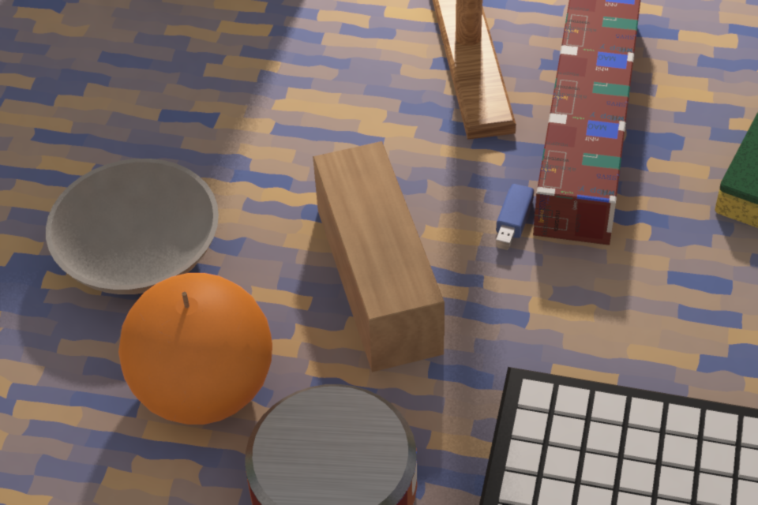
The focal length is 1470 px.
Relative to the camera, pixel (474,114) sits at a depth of 90cm.
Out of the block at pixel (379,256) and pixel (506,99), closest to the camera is the block at pixel (379,256).
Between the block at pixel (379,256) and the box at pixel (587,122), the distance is 16cm.
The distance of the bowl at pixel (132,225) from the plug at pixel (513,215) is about 22cm.
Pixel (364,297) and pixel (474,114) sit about 18cm from each other.
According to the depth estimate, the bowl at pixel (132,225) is 86cm from the camera.
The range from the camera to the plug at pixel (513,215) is 85cm.
